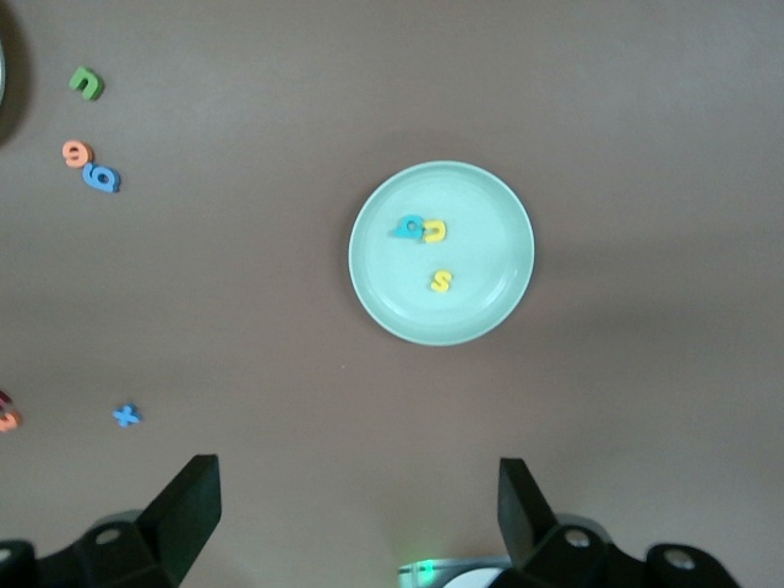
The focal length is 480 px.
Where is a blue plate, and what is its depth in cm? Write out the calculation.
Location: (485, 250)
Opposite edges: (349, 253), (533, 253)
Size in pixels = 533 − 349 = 184 px
Actual size ≈ 19.7 cm
Distance = focal length × actual size ÷ size in pixels = 480 × 19.7 ÷ 184 = 51.4 cm
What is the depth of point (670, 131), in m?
0.50
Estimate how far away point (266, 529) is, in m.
0.64
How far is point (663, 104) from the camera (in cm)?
49.0
